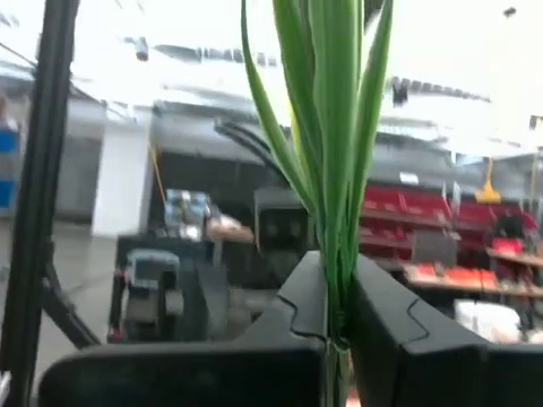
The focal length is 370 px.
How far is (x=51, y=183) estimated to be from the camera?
1.764 ft

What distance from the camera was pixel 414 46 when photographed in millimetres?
3547

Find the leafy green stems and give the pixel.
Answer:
(333, 296)

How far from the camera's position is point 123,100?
469.1 cm

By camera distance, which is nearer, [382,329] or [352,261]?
[382,329]

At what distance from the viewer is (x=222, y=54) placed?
4.059 metres

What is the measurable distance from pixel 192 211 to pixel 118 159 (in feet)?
8.469

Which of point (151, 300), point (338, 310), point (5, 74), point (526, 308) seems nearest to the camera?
point (338, 310)

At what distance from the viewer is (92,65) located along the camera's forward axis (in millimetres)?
4329

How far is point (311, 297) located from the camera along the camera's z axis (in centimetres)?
7.5

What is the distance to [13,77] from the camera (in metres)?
4.022

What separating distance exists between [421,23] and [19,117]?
4.129 meters

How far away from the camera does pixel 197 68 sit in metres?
4.270

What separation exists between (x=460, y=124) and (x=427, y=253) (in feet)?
5.406

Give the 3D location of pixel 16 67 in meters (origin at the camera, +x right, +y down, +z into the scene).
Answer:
(-2.644, -1.420, 4.013)

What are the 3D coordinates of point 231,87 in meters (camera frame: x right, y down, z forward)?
(-0.462, -1.363, 4.351)

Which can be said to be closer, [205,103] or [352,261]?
[352,261]

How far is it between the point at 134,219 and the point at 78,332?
441.1 centimetres
